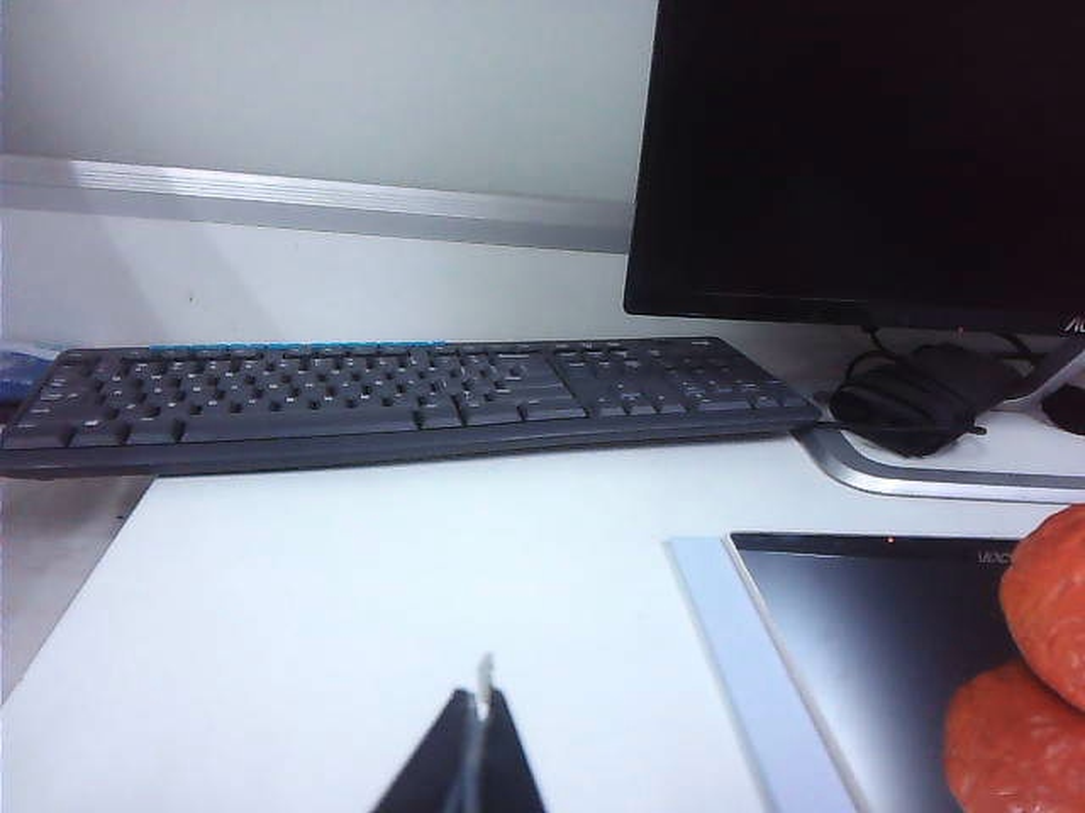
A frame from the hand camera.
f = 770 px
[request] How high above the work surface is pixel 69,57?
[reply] 17.8 cm
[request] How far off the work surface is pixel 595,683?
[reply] 0.0 cm
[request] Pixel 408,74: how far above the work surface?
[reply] 18.6 cm
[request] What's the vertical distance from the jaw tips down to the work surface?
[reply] 12.9 cm
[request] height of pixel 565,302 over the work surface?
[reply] 3.1 cm
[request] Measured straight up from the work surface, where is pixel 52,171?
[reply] 10.3 cm
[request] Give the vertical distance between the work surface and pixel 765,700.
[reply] 0.0 cm
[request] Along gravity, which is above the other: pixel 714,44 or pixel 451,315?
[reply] pixel 714,44
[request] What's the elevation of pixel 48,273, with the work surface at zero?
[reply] 3.0 cm
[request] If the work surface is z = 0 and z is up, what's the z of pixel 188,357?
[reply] 2.1 cm
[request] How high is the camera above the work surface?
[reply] 20.3 cm
